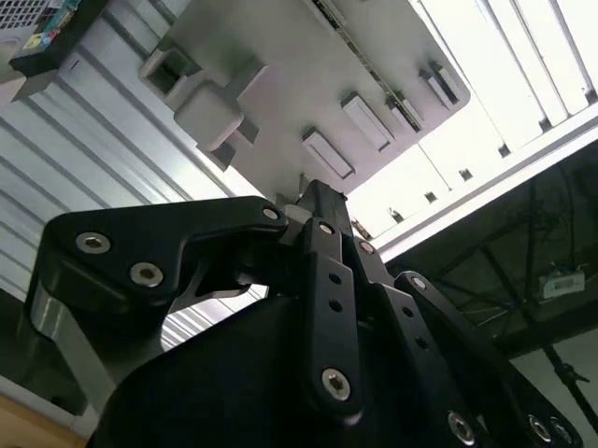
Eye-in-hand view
**i need the depth for the dark strip at (374, 70)
a: 0.311 metres b: 0.572 metres c: 1.050 metres**
a: 0.311 metres

**What is the distance between the camera and the plate at (280, 112)?
a: 0.473 metres b: 0.333 metres**
b: 0.333 metres

**From the viewpoint of this shot, is the spot at pixel (394, 74) under 0.69 metres away?
a: Yes b: No**
a: Yes

**how much behind the spot at pixel (71, 109) is the spot at pixel (568, 258)
a: 1.029 metres b: 1.790 metres**
a: 1.029 metres

**How far do you reckon the plate at (280, 112) is from the spot at pixel (348, 75)?
a: 0.067 metres b: 0.139 metres**
a: 0.067 metres

**Measure how far the spot at pixel (259, 135) and the dark strip at (374, 70) are from each other.
a: 0.116 metres b: 0.075 metres**
a: 0.116 metres

**depth of the spot at pixel (259, 135)
a: 0.721 metres b: 0.346 metres c: 0.166 metres d: 0.080 metres**
b: 0.346 metres

